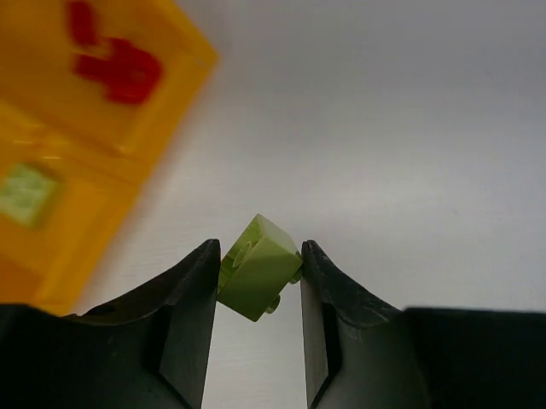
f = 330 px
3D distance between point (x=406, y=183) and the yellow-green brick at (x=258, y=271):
0.225 metres.
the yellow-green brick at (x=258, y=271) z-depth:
0.126 metres.
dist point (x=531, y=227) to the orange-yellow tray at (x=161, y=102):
0.353 metres.
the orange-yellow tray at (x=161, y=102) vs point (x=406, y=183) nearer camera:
The orange-yellow tray at (x=161, y=102).
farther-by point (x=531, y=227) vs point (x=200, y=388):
0.212 metres.
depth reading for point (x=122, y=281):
0.287 metres.
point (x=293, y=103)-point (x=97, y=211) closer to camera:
Point (x=97, y=211).
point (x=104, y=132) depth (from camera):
0.276 metres.
